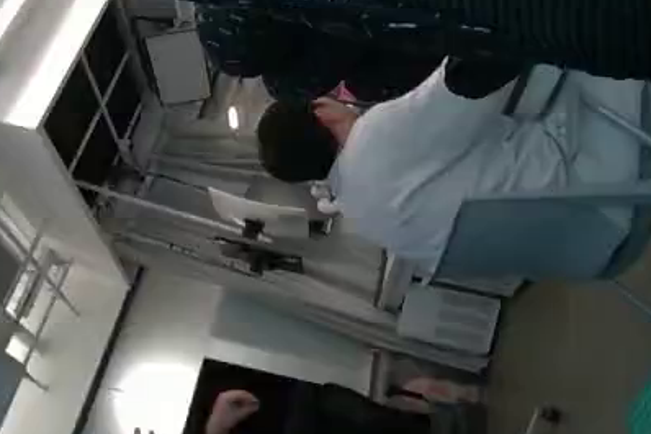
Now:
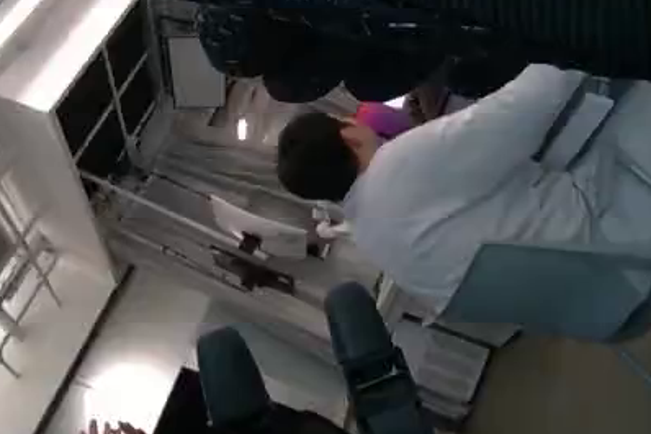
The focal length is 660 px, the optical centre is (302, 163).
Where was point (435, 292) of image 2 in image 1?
[426, 253]
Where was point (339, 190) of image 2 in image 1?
[323, 167]
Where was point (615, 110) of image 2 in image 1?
hidden
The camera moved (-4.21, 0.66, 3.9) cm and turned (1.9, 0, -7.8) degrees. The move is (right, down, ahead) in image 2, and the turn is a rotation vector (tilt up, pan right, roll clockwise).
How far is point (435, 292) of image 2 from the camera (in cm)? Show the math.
In image 1: (426, 253)
Lens distortion: small
With the camera's turn undone = (426, 253) rotated by (-1.9, 0, 7.8) degrees = (412, 291)
Shift in x = 412 - 435 = -23 px
Pixels from centre = 412 - 302 = 110 px
Depth = (focal length * move right - pixels from centre * move ahead) / shift = (660 * (-4.21) - 110 * 3.9) / (-23) = (-2778.6 - 429) / (-23) = -3207.6 / (-23) = 139.5 cm
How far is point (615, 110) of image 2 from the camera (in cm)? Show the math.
In image 1: hidden, so can't triangulate
Estimated depth ~ 144.8 cm
